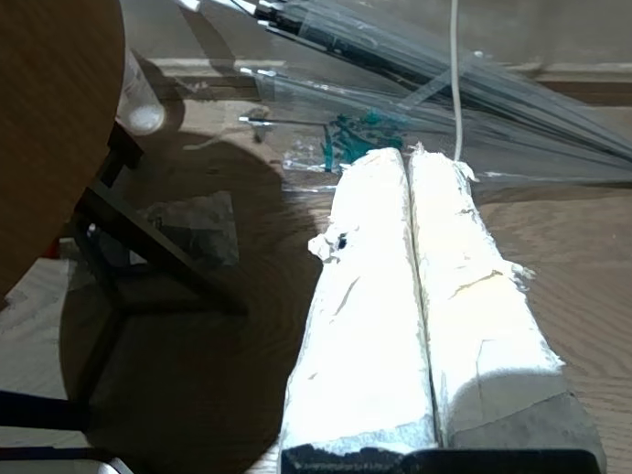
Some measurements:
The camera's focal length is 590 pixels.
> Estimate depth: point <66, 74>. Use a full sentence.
The distance from the camera to point <66, 74> is 29.6 cm.
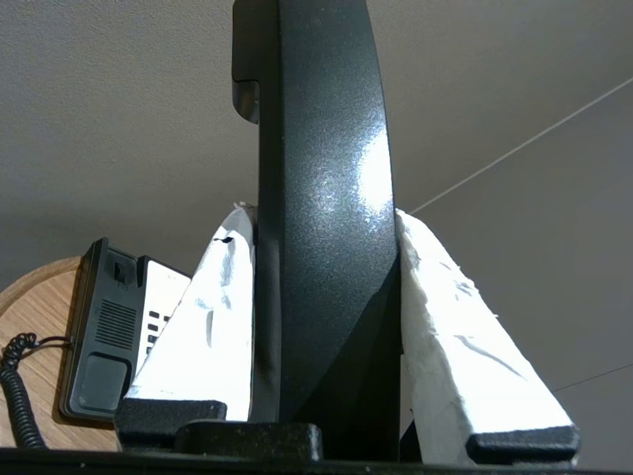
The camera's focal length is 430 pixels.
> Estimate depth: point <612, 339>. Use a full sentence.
The distance from the camera to point <612, 339> is 84.6 cm.
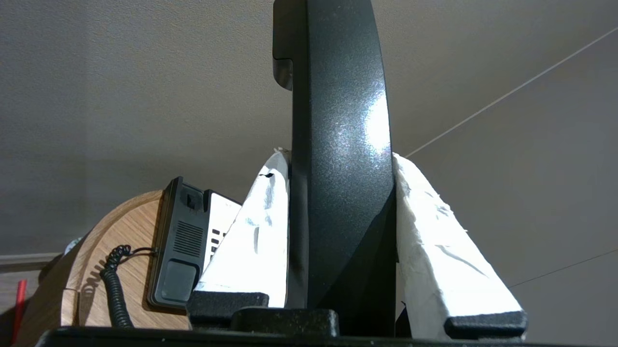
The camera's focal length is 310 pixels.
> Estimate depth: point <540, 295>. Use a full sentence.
The distance from the camera to point <540, 295> is 78.4 cm.
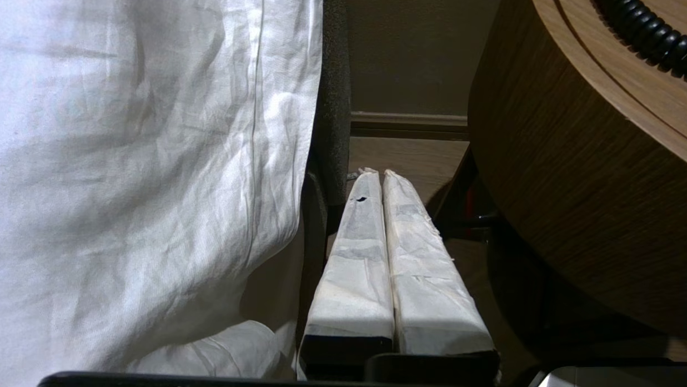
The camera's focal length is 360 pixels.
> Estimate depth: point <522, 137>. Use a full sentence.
The distance from the camera to point <522, 137> is 25.9 cm.
